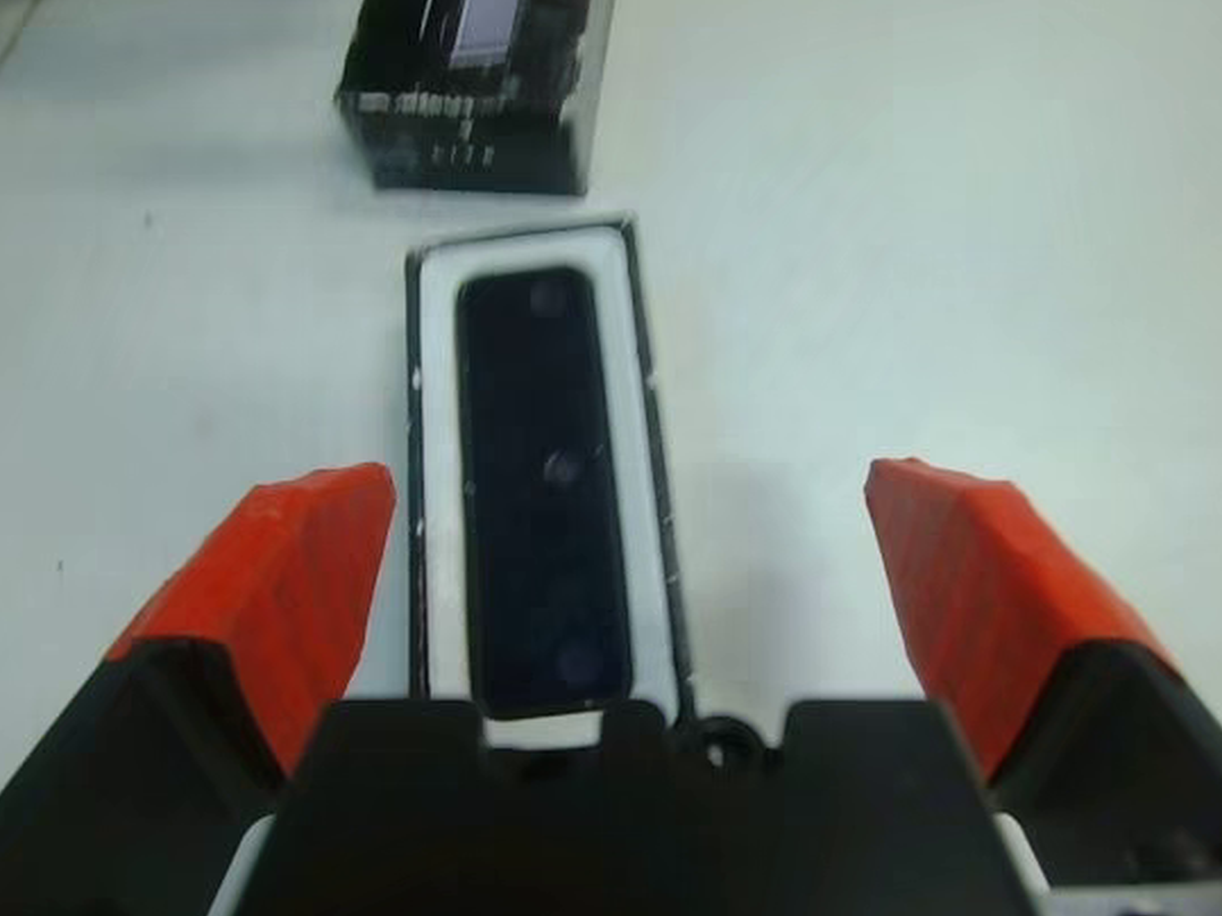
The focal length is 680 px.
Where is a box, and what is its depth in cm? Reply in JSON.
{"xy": [422, 475], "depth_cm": 12.6}
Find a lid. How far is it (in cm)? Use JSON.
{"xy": [484, 71], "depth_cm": 14.3}
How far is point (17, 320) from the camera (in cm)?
16.2
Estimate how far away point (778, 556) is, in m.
0.139
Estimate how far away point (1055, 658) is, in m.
0.074
